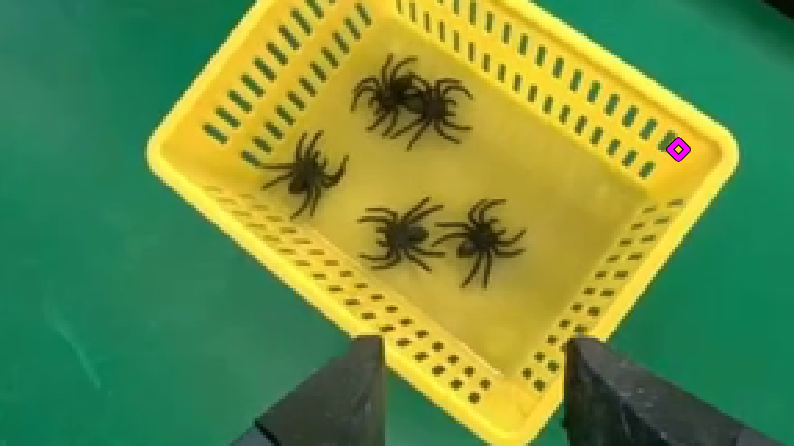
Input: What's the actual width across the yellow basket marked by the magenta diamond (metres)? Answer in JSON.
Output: {"answer_m": 0.152}
